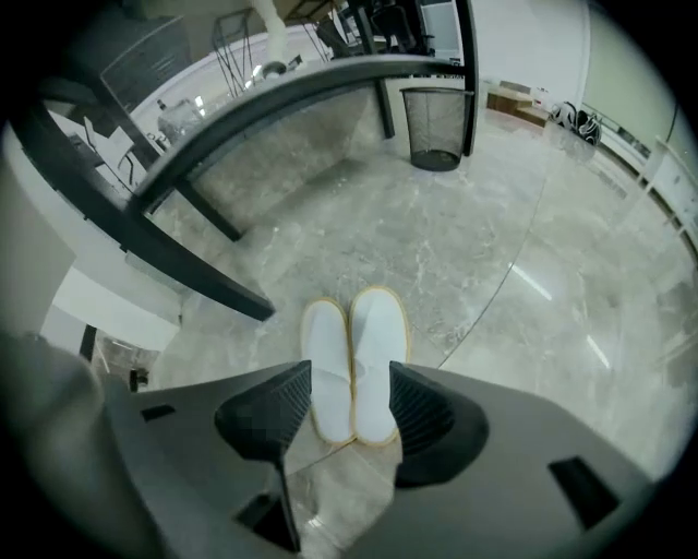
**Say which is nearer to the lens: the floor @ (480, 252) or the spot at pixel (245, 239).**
The floor @ (480, 252)

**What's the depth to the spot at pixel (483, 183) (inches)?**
About 14.0 in

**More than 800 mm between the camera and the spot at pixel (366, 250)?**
Nope

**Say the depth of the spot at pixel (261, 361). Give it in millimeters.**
About 294 mm

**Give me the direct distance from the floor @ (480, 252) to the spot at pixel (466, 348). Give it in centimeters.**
About 19.3 cm

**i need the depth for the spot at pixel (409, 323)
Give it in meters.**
About 0.262 m

